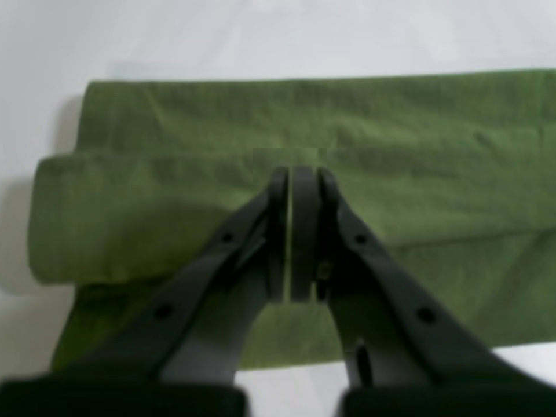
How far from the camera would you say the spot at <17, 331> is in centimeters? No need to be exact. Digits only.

13

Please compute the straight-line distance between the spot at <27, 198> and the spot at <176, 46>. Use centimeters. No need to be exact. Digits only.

12

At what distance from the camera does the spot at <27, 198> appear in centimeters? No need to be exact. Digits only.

16

